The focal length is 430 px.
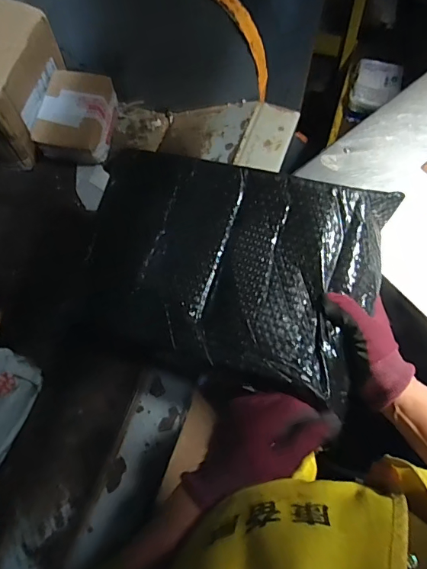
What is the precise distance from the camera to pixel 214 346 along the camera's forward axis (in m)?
0.428

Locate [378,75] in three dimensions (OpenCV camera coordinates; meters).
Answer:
(0.603, -0.764, 1.561)

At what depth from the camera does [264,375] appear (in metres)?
0.411

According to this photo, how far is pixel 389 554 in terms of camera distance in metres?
0.261

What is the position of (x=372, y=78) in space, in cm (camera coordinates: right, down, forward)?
(57.9, -75.2, 155.9)

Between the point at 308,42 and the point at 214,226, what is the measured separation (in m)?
1.277

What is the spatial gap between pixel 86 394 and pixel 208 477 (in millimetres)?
255

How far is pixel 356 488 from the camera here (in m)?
0.341

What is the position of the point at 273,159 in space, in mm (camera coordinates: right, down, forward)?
(91, -189, 649)

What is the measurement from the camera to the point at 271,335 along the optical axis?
1.383 feet

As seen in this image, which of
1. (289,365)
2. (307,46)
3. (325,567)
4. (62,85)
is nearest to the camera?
(325,567)

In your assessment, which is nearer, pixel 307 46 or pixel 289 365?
pixel 289 365

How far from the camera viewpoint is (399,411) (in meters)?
0.419

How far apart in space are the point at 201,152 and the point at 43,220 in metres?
0.296

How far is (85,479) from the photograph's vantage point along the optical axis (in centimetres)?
51.2

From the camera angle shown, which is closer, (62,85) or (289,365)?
(289,365)

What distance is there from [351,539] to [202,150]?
1.894 feet

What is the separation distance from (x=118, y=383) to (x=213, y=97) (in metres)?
0.588

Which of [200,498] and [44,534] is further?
[44,534]

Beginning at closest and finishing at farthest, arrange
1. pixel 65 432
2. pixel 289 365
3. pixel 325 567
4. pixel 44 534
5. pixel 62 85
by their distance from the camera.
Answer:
pixel 325 567 < pixel 289 365 < pixel 44 534 < pixel 65 432 < pixel 62 85

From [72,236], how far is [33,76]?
26.0 centimetres

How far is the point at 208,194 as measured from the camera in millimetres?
481

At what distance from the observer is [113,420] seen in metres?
0.532
